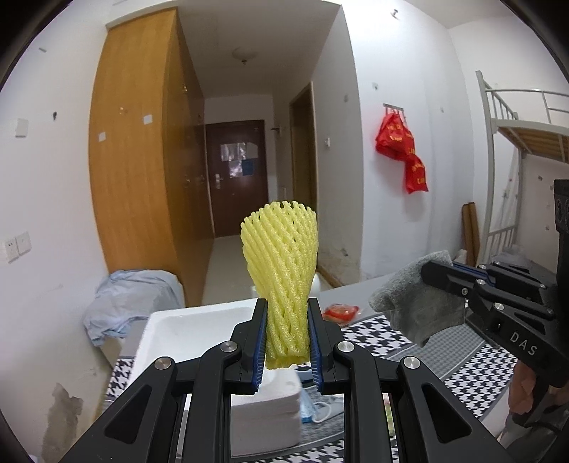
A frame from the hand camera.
Of pixel (378, 367) and pixel (213, 94), the one farther from the camera is pixel (213, 94).
The distance between the lens and pixel (189, 135) is 1.90m.
Pixel (127, 353) is at a depth of 0.37m.
Judging by eye, pixel (238, 203) is 3.75m from the camera.
The distance from the camera to pixel (334, 191) is 1.80m.
